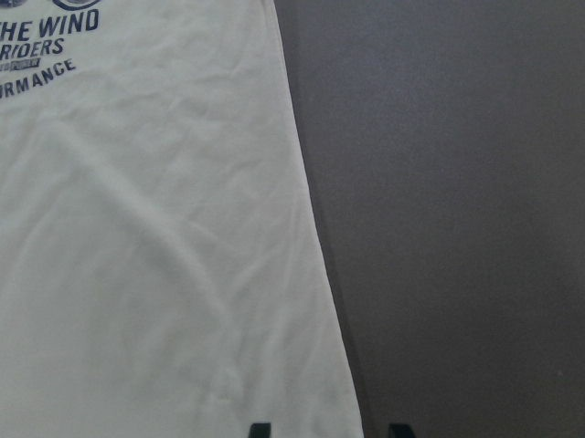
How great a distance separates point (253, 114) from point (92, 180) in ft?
0.297

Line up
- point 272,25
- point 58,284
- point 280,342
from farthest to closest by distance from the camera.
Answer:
point 272,25 > point 58,284 > point 280,342

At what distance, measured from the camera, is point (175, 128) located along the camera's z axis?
22.8 cm

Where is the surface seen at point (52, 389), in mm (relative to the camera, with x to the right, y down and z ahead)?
(-104, 74, 181)

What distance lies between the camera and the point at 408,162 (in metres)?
0.208

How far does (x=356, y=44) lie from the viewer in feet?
0.784

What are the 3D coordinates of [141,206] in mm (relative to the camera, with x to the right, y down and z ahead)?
(-76, -5, 211)

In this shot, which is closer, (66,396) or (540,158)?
(66,396)

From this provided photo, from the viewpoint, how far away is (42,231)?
21.0cm

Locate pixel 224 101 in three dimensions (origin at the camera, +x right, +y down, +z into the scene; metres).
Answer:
(-0.038, -0.064, 0.232)

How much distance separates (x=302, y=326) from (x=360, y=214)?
0.059m

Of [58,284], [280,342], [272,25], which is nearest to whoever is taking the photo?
[280,342]

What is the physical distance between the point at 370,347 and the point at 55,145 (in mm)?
195

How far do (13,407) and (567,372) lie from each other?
0.230 meters

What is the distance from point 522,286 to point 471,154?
6.7cm

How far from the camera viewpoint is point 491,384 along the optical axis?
0.168 metres

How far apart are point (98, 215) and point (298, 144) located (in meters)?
0.107

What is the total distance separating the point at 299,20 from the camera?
9.84 inches

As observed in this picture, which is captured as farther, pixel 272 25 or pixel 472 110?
pixel 272 25

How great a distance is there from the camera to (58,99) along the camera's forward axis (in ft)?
0.795

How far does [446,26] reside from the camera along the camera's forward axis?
23.8 cm

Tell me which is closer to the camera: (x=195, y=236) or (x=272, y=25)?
(x=195, y=236)

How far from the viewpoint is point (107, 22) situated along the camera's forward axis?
26.3cm
